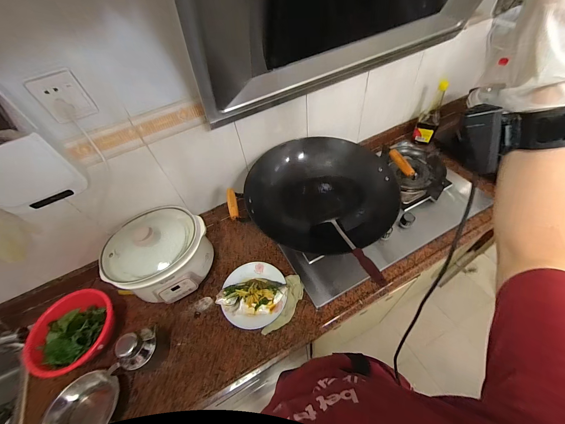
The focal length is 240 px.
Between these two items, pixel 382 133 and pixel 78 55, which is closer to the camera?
pixel 78 55

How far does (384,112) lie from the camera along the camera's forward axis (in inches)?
39.98

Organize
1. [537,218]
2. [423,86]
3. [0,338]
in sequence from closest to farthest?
[537,218]
[0,338]
[423,86]

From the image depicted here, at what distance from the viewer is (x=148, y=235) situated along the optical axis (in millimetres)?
687

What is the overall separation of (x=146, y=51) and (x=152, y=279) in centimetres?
55.6

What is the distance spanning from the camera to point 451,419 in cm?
22.9

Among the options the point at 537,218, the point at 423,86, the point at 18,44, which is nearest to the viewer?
the point at 537,218

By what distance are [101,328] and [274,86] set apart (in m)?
0.845

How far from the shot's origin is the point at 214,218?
0.946 m

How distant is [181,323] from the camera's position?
0.746 meters

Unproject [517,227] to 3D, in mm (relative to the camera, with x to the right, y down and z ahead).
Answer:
(253, 17, 263)

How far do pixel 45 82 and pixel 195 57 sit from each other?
0.999 feet

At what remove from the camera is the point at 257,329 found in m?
0.706

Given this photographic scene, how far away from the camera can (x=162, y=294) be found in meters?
0.715

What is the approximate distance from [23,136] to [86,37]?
0.780ft

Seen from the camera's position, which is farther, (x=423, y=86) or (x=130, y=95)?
(x=423, y=86)

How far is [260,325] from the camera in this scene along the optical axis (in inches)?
27.83

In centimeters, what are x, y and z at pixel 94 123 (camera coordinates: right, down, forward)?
(-44.4, -21.0, 57.8)

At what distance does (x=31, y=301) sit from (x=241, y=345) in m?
0.728

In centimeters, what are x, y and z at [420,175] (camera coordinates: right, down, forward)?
(51.7, -13.8, 91.6)

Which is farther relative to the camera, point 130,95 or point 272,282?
point 272,282

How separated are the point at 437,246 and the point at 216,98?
2.580ft

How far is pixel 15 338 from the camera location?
28.44 inches
